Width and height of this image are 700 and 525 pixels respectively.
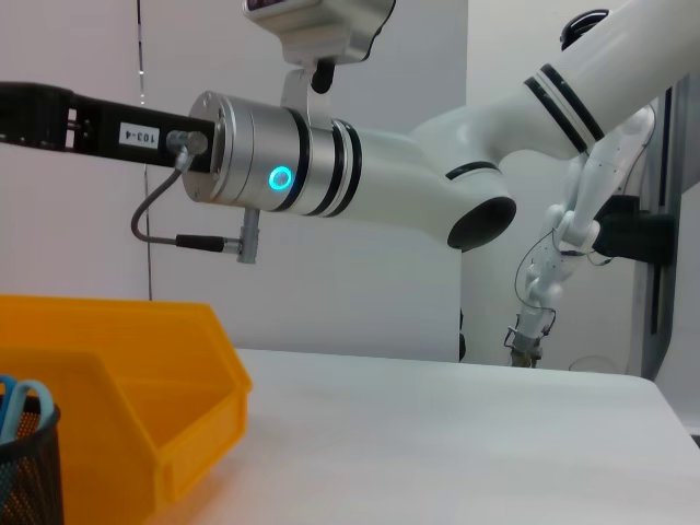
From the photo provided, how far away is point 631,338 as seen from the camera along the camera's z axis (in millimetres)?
2084

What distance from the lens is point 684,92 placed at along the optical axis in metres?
1.80

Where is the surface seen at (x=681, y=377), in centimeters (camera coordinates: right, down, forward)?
(93.6, 31.1, 185.9)

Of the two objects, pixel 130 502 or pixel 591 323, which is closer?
pixel 130 502

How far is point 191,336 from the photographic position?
1.631 ft

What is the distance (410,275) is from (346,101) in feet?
0.73

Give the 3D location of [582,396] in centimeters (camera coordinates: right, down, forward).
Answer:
(23.2, 12.7, 65.0)

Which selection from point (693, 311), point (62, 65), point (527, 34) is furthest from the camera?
point (527, 34)

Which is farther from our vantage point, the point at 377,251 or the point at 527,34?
the point at 527,34

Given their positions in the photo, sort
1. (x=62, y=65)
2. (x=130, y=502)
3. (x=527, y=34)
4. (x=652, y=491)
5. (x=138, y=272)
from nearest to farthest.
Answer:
1. (x=130, y=502)
2. (x=652, y=491)
3. (x=62, y=65)
4. (x=138, y=272)
5. (x=527, y=34)

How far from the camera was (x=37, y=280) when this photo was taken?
0.78 m

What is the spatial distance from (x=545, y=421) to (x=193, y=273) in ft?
1.56

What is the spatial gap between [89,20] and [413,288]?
1.562ft

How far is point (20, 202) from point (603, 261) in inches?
72.02

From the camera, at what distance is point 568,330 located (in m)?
2.18

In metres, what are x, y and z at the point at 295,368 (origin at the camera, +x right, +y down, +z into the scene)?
(-0.052, 0.115, 0.746)

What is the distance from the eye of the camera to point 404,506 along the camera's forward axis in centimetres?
44.2

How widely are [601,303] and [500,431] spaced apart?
172.5cm

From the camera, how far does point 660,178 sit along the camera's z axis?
74.32 inches

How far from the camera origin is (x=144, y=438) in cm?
36.9

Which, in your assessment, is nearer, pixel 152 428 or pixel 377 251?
pixel 152 428

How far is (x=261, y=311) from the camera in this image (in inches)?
33.23

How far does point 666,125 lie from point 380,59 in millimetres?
1359
